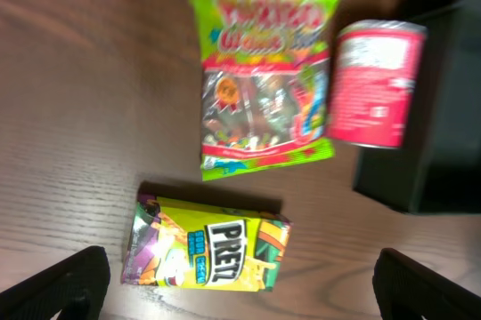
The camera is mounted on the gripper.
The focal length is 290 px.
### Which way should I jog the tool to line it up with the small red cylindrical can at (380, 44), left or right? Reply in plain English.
The lateral correction needed for the small red cylindrical can at (380, 44) is to the right.

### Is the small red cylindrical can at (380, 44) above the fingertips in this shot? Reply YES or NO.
YES.

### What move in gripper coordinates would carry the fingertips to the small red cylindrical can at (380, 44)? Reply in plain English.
In the end effector's own frame, reaching the small red cylindrical can at (380, 44) takes a move of 11.5 cm right, 5.5 cm up and 18.0 cm forward.

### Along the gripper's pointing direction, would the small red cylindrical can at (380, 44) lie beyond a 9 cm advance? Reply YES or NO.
YES

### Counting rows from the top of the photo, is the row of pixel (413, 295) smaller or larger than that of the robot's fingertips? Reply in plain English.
The row number is larger for pixel (413, 295).

